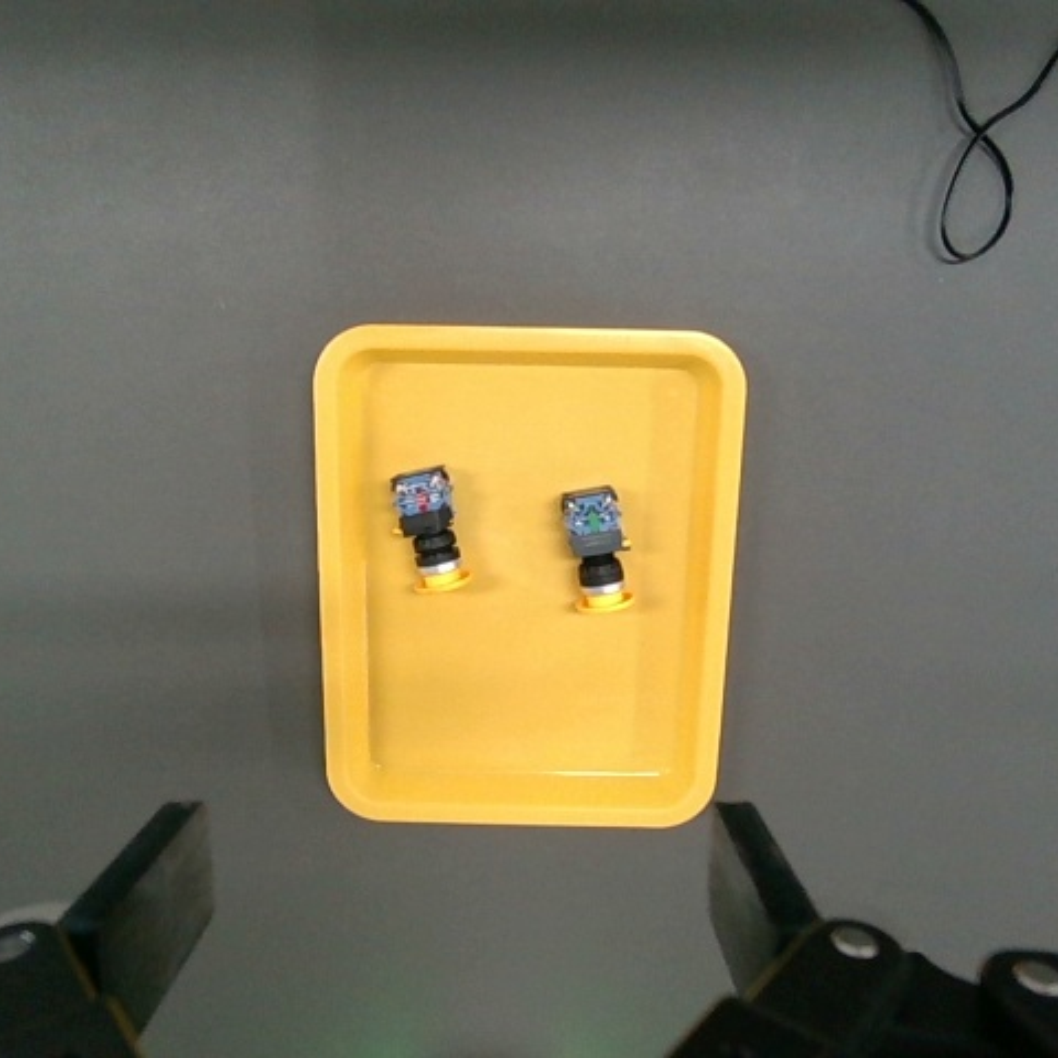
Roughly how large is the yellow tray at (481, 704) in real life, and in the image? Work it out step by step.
Real span ~ 33.6 cm
Edges: (522, 823), (531, 329)
Span in pixels = sqrt((531 - 522)**2 + (823 - 329)**2) = 494 px
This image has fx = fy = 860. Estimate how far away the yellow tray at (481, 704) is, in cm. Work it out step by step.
Depth = focal length * real span / span in pixels = 860 * 33.6 / 494 = 58.5 cm
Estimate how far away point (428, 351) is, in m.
0.529
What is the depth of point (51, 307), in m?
0.547
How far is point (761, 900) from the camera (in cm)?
11.7
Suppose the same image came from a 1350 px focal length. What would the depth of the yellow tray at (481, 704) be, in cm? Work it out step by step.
Depth = focal length * real span / span in pixels = 1350 * 33.6 / 494 = 91.8 cm
